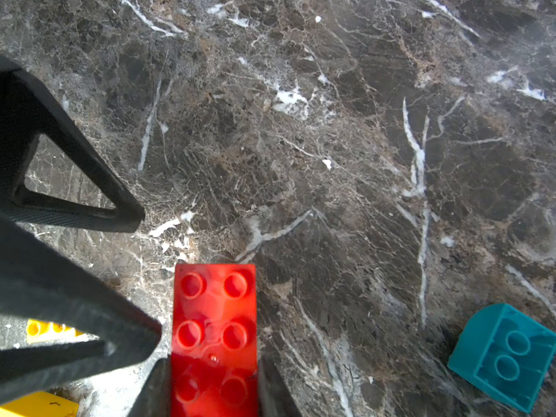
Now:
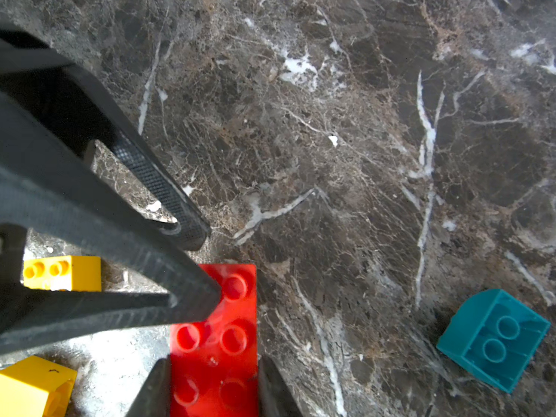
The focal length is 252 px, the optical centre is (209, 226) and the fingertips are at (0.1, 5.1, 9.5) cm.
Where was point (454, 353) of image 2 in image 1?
[466, 372]
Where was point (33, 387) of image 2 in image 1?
out of view
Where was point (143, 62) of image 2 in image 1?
[145, 99]
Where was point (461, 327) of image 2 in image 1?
[470, 344]
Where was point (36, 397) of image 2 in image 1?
out of view
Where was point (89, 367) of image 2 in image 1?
[91, 399]
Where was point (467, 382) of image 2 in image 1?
[483, 403]
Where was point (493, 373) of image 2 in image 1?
[509, 392]
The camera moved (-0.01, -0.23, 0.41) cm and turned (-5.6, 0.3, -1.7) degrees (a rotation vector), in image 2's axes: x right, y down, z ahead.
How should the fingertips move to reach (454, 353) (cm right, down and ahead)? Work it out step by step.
Match in image 1: (466, 372)
Lens distortion: small
Corrected for the turn = (466, 372) rotated by (5.6, -0.3, 1.7) degrees = (447, 347)
Shift in x = 447 − 454 = -7 px, too small to triangulate
Depth by eye ≈ 15.7 cm
Right of the camera ≈ 15.4 cm
Down from the camera ≈ 7.4 cm
From the fingertips = (right, down, depth) − fingertips = (15.4, 7.4, 15.7) − (0.1, 5.1, 9.5) = (15.3, 2.3, 6.2) cm
Between the fingers? no
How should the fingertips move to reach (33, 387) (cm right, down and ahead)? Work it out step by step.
Match in image 1: out of view, so can't triangulate
Depth by eye ≈ 15.9 cm
Right of the camera ≈ -11.1 cm
Down from the camera ≈ 9.5 cm
From the fingertips = (right, down, depth) − fingertips = (-11.1, 9.5, 15.9) − (0.1, 5.1, 9.5) = (-11.2, 4.4, 6.4) cm
Between the fingers? no
